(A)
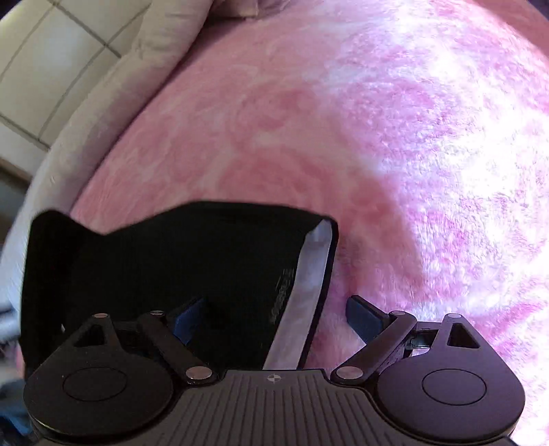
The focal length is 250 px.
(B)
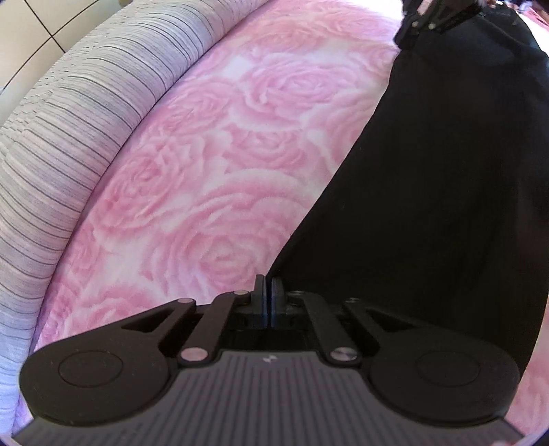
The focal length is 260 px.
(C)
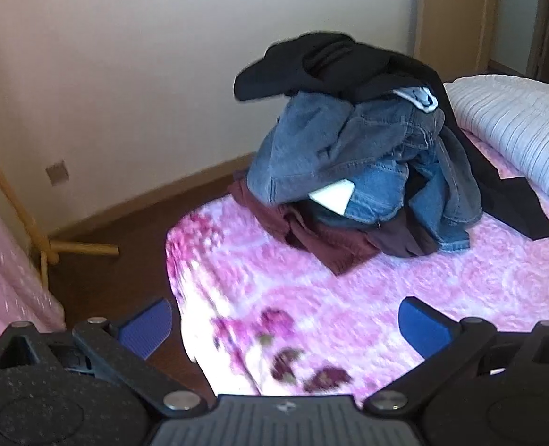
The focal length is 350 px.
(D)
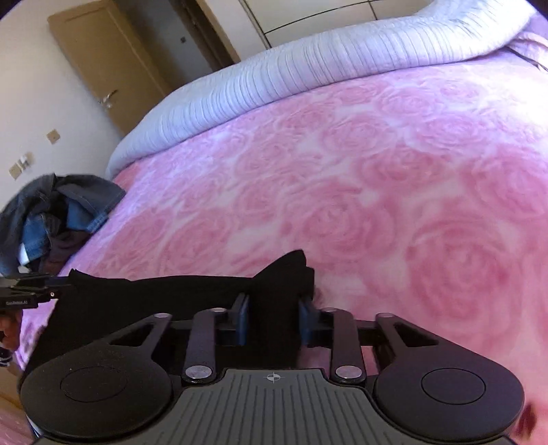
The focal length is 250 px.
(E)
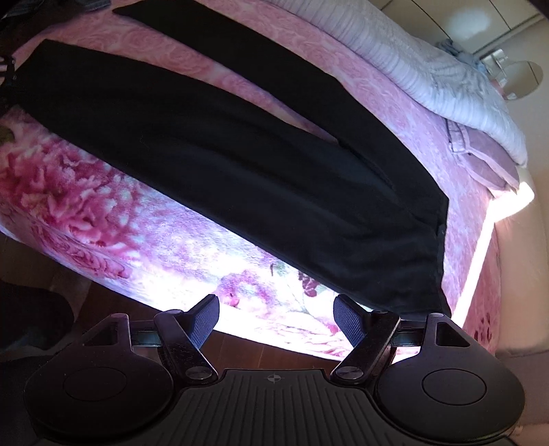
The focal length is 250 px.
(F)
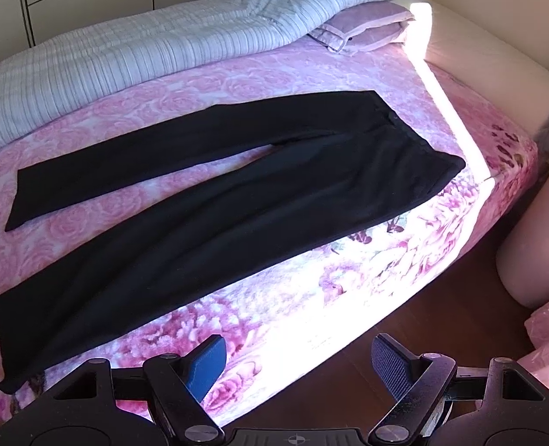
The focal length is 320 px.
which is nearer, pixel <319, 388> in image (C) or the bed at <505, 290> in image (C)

pixel <319, 388> in image (C)

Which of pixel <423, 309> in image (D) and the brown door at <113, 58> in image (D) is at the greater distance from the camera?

the brown door at <113, 58> in image (D)

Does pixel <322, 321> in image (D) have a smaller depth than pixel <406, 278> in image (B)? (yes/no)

yes

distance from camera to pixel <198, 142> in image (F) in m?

about 0.643 m

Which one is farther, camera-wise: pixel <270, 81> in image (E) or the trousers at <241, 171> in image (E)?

pixel <270, 81> in image (E)

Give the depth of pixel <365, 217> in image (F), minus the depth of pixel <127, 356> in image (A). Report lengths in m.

0.489 m

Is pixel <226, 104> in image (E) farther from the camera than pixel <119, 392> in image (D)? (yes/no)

yes

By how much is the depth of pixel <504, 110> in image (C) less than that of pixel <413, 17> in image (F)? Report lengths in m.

0.299 m

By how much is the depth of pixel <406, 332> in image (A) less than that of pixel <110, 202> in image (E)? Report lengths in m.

0.194 m

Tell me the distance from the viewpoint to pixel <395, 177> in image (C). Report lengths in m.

about 0.518 m

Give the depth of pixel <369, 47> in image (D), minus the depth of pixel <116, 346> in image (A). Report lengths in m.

0.391 m

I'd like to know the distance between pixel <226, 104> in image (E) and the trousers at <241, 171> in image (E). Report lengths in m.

about 0.121 m

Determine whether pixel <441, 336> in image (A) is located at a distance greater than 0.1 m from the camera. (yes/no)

no

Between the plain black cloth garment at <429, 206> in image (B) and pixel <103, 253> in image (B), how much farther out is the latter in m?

about 0.046 m

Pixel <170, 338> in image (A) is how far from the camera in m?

about 0.076 m

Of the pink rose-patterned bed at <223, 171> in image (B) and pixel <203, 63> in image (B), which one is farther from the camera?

pixel <203, 63> in image (B)

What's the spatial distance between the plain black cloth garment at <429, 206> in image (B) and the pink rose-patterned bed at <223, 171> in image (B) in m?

about 0.157 m

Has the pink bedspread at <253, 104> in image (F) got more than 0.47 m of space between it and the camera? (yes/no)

yes

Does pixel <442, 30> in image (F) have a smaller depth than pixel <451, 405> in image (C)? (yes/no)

no

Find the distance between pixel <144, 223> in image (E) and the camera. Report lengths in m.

about 0.286 m

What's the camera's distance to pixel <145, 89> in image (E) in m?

about 0.296 m

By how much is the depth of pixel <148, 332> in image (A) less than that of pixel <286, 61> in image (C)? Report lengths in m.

0.380 m

